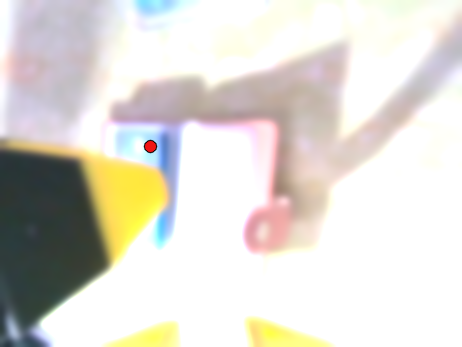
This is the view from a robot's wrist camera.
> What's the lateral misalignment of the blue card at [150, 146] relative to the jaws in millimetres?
40mm left
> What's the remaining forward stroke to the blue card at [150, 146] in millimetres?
162mm
